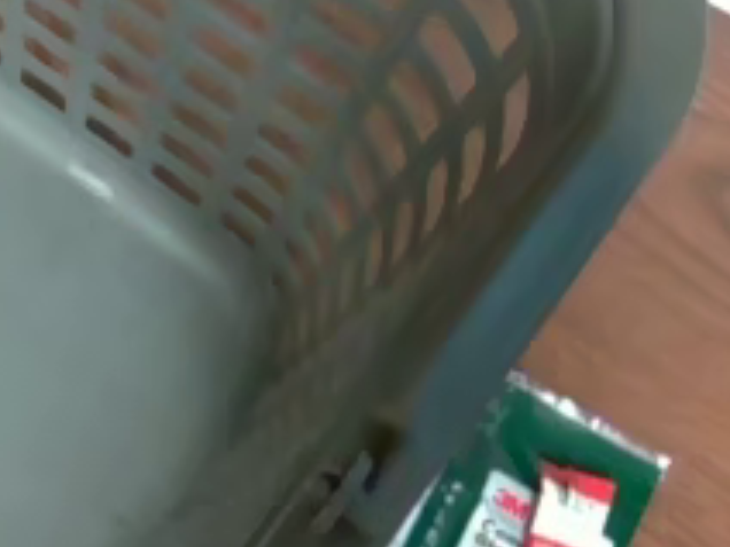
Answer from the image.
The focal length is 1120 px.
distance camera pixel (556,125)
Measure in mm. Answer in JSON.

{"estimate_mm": 249}

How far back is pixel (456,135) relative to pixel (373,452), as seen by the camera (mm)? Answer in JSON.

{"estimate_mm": 106}

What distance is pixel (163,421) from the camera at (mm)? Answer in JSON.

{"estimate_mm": 450}

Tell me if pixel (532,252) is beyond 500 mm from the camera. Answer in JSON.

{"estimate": false}

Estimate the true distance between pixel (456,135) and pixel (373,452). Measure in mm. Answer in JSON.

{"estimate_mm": 128}

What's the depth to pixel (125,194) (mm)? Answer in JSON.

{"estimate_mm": 477}

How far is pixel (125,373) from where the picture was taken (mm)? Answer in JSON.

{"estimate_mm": 453}

